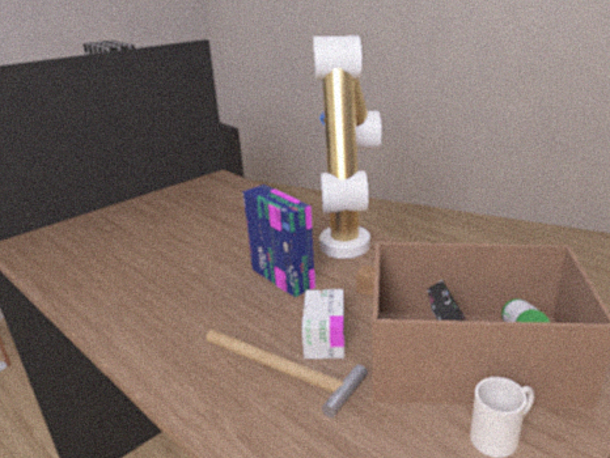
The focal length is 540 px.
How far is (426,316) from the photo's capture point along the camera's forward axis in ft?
3.647

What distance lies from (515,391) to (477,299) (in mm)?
304

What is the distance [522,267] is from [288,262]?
49.0cm

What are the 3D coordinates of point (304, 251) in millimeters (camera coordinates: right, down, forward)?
(1, 50, 1179)

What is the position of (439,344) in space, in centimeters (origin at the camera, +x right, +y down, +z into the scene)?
(21.4, 18.5, 83.9)

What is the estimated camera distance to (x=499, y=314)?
1.094m

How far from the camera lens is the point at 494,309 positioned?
1090mm

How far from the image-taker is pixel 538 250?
1.014m

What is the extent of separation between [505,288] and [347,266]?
1.302ft

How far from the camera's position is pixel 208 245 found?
1.452 m

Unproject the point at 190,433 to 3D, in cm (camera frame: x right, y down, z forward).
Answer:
(-18.0, 32.8, 88.9)

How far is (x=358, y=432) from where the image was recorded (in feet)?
2.817

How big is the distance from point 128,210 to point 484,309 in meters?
1.087

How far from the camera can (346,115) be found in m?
1.280

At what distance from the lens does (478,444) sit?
31.58 inches

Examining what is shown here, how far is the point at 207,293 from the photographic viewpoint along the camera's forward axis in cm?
124.8
